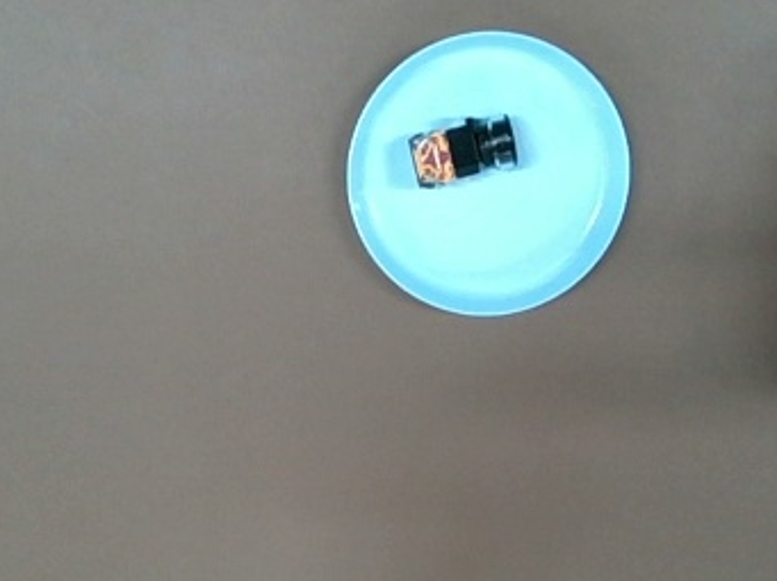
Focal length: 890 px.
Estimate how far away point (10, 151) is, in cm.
61.1
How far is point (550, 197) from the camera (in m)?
0.598
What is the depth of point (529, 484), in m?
0.654
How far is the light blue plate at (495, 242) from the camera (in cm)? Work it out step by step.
True size: about 18.6 cm
Edge pixels: (487, 33), (487, 315)
Size in the image = 315 - 33 = 282 px
Distance = focal length * true size / size in the image = 890 * 18.6 / 282 = 58.7 cm
